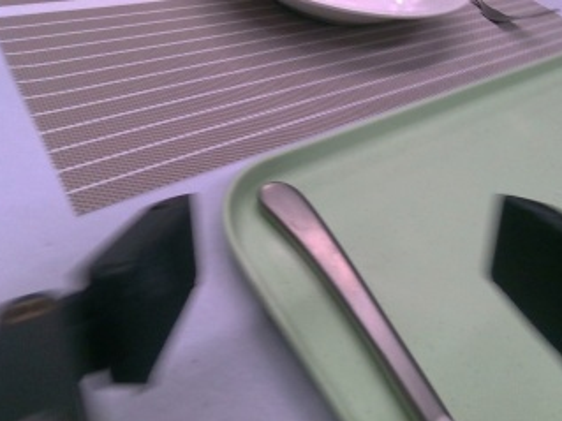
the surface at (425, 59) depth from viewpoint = 0.268 meters
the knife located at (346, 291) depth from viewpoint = 0.139 meters
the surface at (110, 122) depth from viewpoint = 0.186 meters
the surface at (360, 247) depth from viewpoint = 0.159 meters
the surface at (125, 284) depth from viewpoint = 0.062 meters
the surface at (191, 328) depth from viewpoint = 0.134 meters
